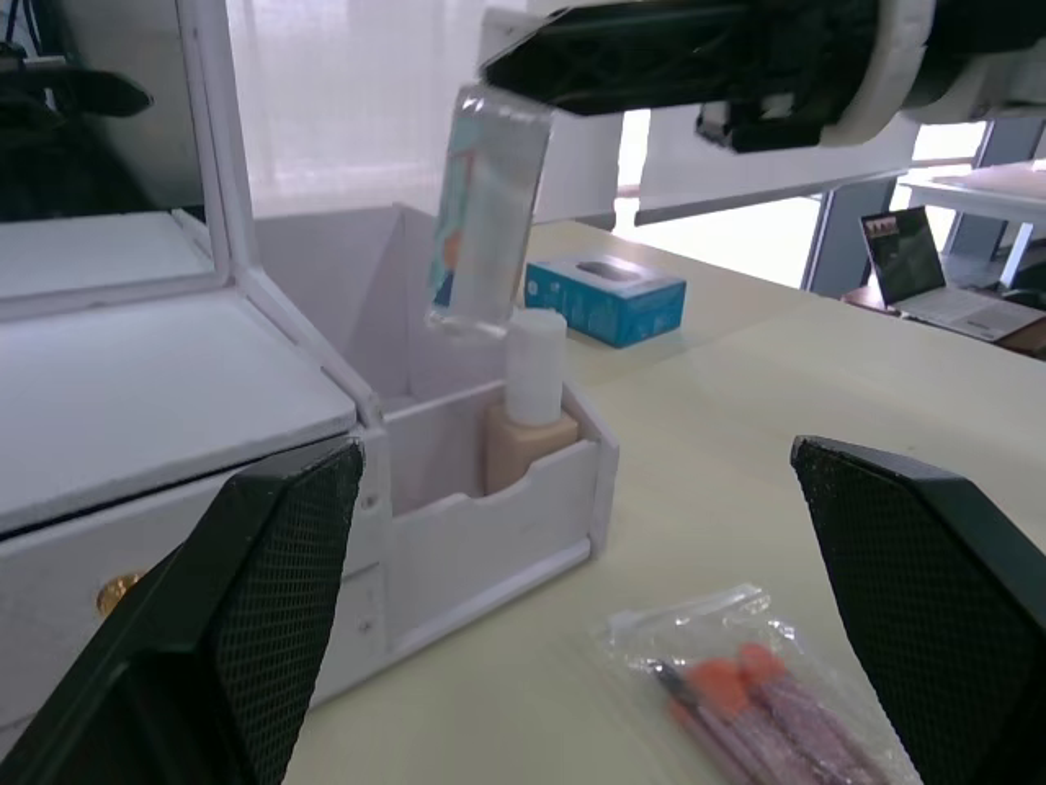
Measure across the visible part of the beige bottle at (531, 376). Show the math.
True size ≈ 6.5 cm
Endpoints: (531, 309), (531, 462)
Size in the image = 462 - 309 = 153 px
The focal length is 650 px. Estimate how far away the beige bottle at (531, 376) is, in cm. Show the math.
Distance from the camera = focal length * true size / size in the image = 650 * 6.5 / 153 = 27.6 cm
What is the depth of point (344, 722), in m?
0.232
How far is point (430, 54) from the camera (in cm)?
81.5
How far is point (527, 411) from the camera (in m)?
0.273
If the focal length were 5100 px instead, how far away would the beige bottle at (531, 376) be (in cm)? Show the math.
Distance from the camera = focal length * true size / size in the image = 5100 * 6.5 / 153 = 216.7 cm
